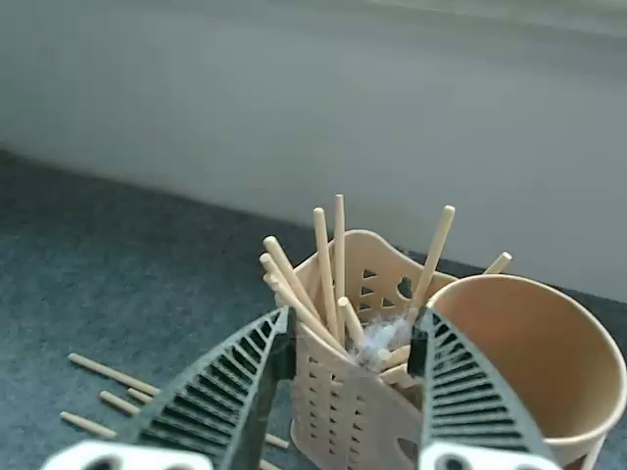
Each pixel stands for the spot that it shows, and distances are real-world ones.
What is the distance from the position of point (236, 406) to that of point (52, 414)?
31.8cm

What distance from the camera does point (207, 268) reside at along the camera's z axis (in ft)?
1.476

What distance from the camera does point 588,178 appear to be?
369 mm

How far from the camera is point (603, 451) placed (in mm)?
322

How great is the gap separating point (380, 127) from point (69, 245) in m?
0.345

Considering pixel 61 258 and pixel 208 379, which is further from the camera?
pixel 61 258

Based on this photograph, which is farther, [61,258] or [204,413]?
[61,258]

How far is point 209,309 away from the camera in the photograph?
1.346 feet

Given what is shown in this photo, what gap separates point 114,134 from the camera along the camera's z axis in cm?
51.6

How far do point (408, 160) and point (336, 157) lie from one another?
7.1 centimetres

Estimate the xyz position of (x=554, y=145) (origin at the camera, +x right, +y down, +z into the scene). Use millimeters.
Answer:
(187, -74, 361)

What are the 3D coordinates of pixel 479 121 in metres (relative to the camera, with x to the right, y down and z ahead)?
(0.129, -0.095, 0.368)

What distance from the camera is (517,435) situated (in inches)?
3.21

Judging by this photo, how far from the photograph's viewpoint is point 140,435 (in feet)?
0.262

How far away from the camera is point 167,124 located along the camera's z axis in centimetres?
48.2

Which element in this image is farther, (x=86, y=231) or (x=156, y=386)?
(x=86, y=231)

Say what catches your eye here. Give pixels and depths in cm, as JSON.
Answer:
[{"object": "basket", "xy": [342, 411], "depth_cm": 23.8}]

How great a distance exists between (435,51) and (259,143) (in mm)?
197
